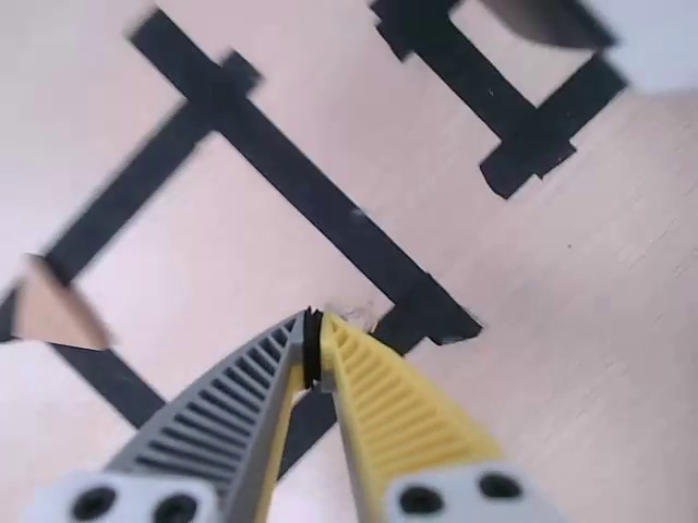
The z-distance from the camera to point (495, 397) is 0.204 m.
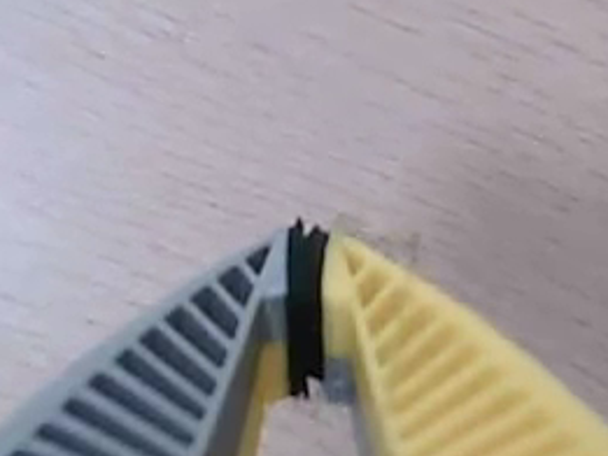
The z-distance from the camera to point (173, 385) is 0.101 m.
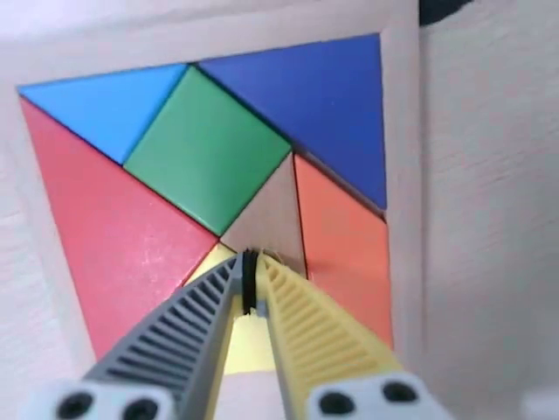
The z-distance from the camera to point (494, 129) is 0.119 m.
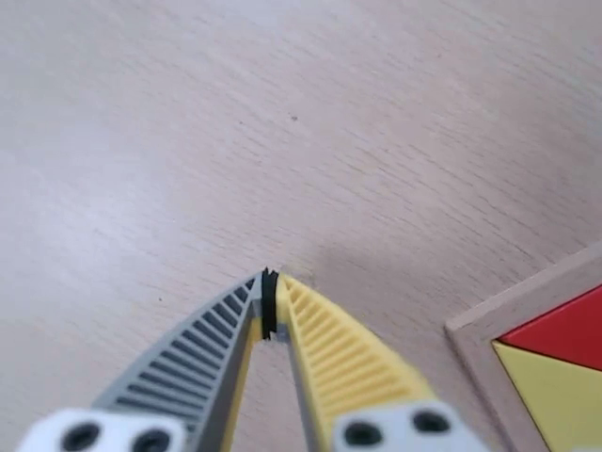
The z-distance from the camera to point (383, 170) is 0.146 m.
